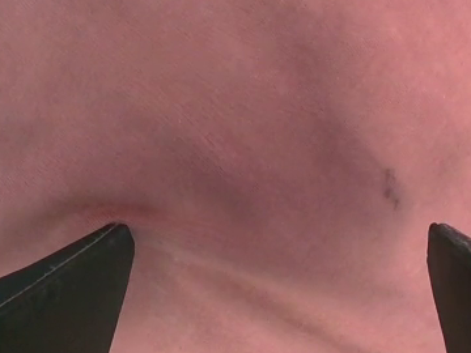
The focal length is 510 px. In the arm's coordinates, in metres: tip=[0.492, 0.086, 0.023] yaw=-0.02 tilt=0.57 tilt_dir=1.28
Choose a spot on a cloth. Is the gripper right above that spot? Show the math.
Cloth: pixel (272, 50)
Going straight down, the gripper lands at: (273, 221)
Error right in the picture ~ 0.000 m
Error up in the picture ~ 0.052 m
Picture right, in the arm's axes = (cos(yaw), sin(yaw)) = (cos(-0.02), sin(-0.02)) = (1.000, -0.020)
Picture up, in the arm's axes = (-sin(yaw), cos(yaw)) = (0.020, 1.000)
Move = error right * picture right + error up * picture up = 0.000 * (1.000, -0.020) + 0.052 * (0.020, 1.000) = (0.001, 0.052) m
Target = tip + move = (0.492, 0.086) + (0.001, 0.052) = (0.493, 0.138) m
Distance to move = sqrt(0.001**2 + 0.052**2) = 0.052 m
Lined up (within 0.02 m)? 0.052 >= 0.02, so no
